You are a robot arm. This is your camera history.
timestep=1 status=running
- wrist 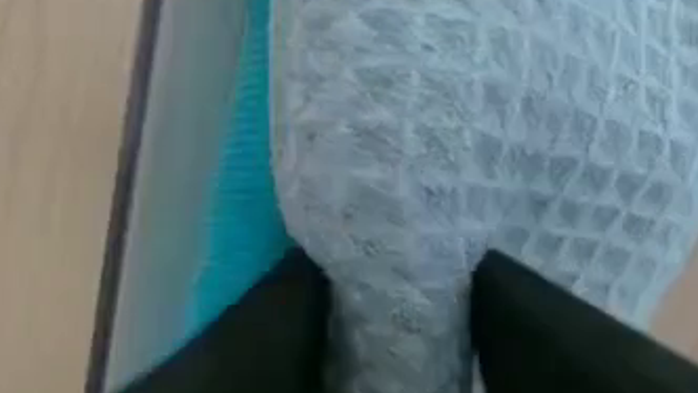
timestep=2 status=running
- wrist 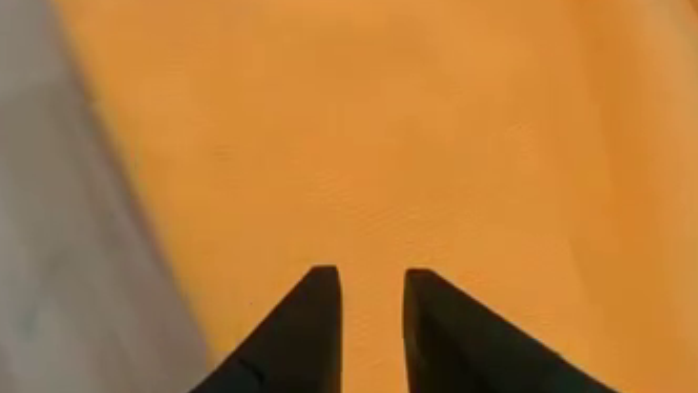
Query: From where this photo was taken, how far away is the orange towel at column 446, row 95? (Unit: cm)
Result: 21.7
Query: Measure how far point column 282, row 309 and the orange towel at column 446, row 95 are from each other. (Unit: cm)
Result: 14.4
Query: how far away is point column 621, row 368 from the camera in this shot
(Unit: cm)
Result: 20.1
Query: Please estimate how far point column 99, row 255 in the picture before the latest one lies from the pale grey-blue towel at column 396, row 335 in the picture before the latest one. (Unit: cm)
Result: 9.8
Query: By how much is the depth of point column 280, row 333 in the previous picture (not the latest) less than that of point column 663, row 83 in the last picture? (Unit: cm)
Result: 14.9
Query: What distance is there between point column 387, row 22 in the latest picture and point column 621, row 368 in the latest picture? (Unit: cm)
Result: 12.6
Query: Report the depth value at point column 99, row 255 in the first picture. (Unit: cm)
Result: 16.4
